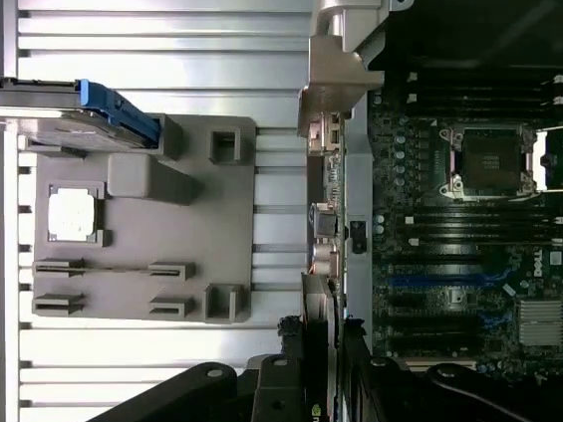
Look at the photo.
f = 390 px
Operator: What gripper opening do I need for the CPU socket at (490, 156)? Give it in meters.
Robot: around 0.080 m
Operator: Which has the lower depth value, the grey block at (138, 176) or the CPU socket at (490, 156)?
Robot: the grey block
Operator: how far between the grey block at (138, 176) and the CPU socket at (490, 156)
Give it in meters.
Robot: around 0.321 m
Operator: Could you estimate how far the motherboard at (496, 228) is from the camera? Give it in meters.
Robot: around 0.383 m
